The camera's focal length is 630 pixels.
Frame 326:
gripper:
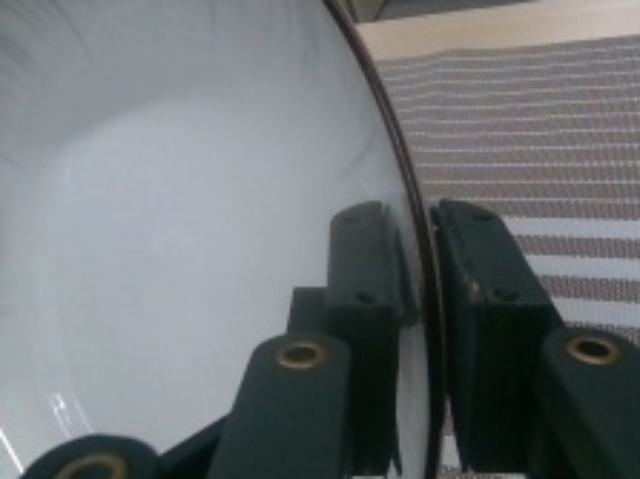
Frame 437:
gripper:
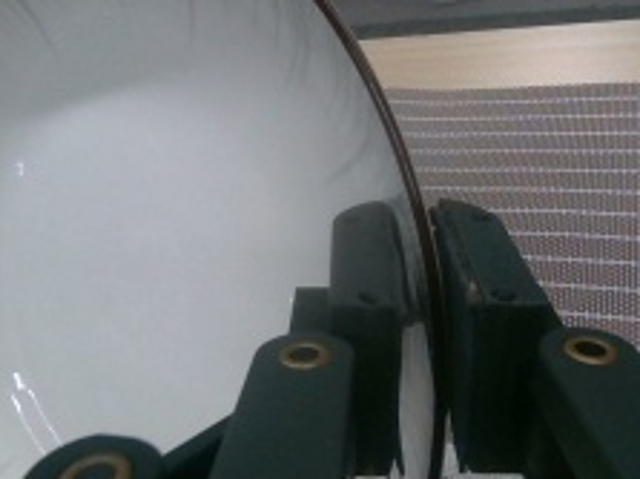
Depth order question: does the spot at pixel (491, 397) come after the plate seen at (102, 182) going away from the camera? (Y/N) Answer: N.
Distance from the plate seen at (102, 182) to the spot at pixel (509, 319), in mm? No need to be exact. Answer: 136 millimeters.
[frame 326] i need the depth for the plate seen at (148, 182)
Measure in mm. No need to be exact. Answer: 174 millimeters.
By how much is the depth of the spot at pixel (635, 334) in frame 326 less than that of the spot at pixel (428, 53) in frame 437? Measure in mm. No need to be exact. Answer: 138 millimeters.
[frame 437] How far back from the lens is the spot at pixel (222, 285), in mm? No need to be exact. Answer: 166 millimeters.
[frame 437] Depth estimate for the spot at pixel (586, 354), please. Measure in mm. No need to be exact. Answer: 68 millimeters.
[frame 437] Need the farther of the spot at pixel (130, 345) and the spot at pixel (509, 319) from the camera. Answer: The spot at pixel (130, 345).
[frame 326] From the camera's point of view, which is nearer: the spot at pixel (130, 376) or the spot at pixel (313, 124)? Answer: The spot at pixel (313, 124).
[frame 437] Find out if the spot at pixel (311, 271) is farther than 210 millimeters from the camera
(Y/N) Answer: N.
